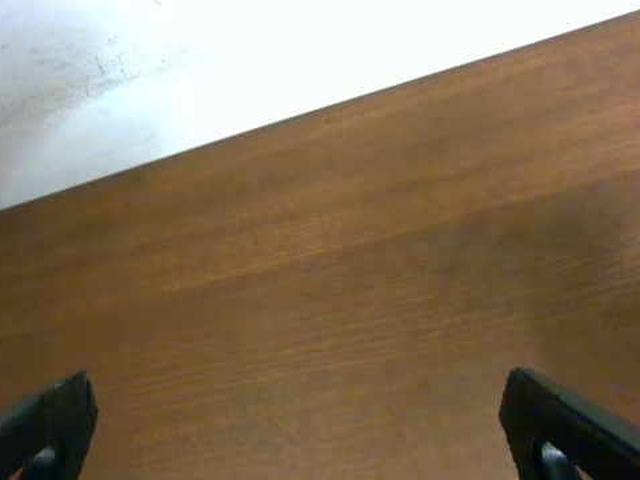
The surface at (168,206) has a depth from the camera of 45 cm.
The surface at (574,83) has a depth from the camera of 40 cm.
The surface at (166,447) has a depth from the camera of 38 cm.
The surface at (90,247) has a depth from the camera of 45 cm.
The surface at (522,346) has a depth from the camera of 35 cm.
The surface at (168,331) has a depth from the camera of 41 cm.
